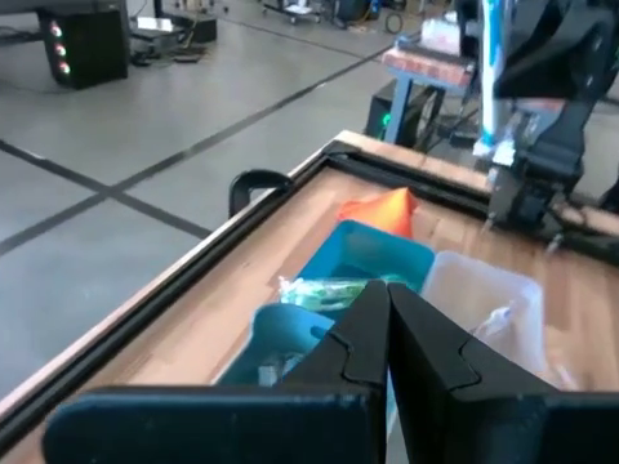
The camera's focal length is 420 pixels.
Determine whether point (446, 125) is positioned at a distance of less than 2 m from the camera. Return a boolean.
=> False
Estimate the distance from the camera to point (494, 214).
=> 0.68 m, roughly.
Range to point (29, 72)?
=> Roughly 3.18 m from the viewpoint.
